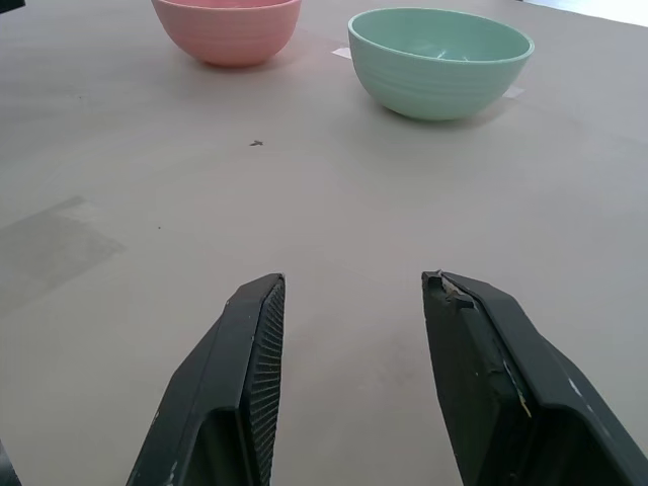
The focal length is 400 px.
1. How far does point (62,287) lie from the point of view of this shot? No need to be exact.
roughly 170 millimetres
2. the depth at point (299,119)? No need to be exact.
roughly 287 millimetres
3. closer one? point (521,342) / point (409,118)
point (521,342)
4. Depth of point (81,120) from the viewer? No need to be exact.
roughly 276 millimetres
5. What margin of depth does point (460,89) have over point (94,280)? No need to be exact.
roughly 74 millimetres
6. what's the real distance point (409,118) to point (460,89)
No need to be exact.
roughly 52 millimetres
